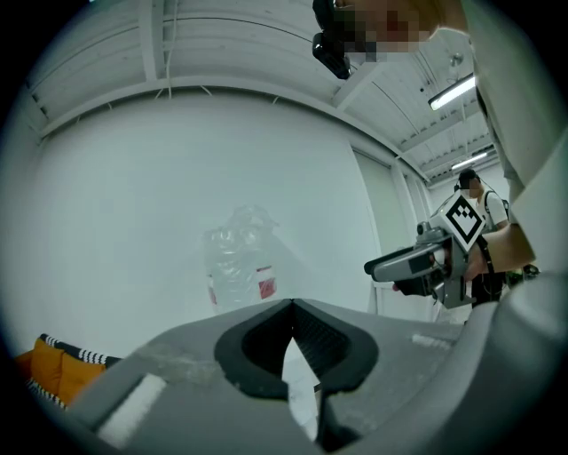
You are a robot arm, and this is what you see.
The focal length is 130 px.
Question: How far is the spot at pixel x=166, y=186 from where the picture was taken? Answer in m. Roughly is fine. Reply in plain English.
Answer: The spot at pixel x=166, y=186 is at a depth of 0.65 m.

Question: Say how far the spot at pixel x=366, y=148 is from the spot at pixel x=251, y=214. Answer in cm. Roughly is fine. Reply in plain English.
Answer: The distance separating the spot at pixel x=366, y=148 and the spot at pixel x=251, y=214 is roughly 208 cm.

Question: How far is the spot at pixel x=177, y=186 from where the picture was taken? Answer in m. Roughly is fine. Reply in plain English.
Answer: The spot at pixel x=177, y=186 is at a depth of 0.67 m.

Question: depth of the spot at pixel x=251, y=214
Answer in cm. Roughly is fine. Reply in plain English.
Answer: The estimated depth of the spot at pixel x=251, y=214 from the camera is 47 cm.

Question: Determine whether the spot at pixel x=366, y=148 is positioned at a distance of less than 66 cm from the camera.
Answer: no

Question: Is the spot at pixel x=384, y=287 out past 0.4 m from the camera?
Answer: yes

